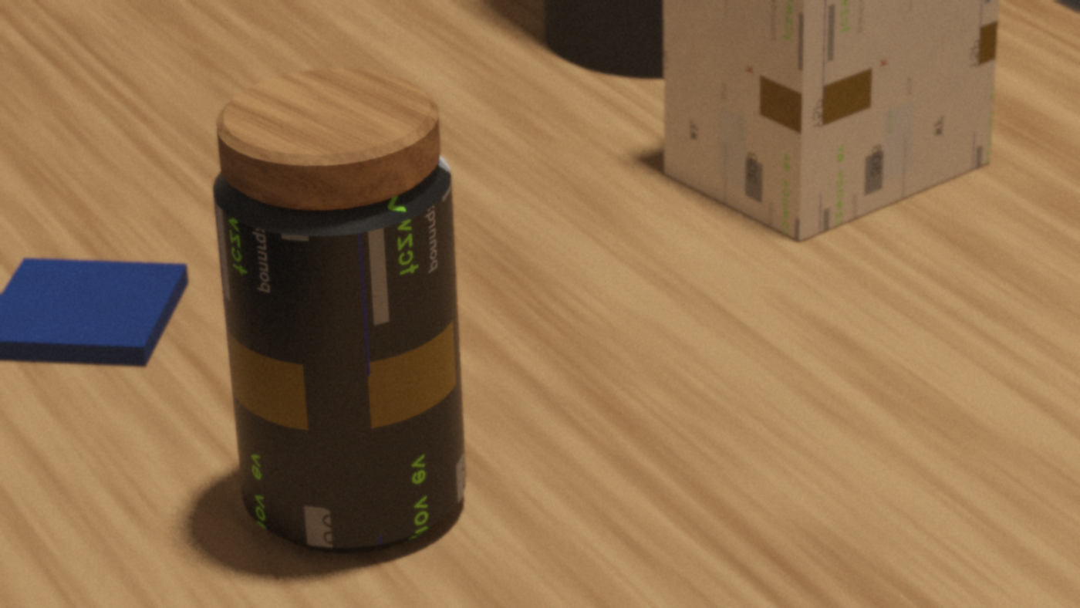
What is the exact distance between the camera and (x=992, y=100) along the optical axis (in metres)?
0.894

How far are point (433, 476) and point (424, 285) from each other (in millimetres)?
57

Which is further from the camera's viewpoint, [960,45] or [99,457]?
[960,45]

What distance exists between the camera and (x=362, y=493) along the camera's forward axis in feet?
2.281

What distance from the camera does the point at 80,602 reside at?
0.695 metres

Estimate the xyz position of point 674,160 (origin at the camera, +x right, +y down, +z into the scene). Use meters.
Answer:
(0.045, -0.048, 0.898)

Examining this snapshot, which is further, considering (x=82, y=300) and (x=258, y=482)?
(x=82, y=300)

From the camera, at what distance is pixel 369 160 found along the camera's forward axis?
65.5 cm

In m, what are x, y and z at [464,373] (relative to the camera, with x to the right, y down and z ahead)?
(-0.022, 0.021, 0.792)

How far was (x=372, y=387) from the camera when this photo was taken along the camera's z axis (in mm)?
681

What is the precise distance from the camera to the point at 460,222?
0.879 meters

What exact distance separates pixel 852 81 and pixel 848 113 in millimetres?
11

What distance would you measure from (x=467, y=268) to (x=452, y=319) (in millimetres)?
155

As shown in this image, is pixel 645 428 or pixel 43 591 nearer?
pixel 43 591

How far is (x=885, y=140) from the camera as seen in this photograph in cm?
86.7

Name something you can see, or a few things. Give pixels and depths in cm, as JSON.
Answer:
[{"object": "jar", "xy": [341, 308], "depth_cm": 66.9}]

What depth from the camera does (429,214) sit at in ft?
2.202

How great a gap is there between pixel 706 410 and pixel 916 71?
6.28 inches
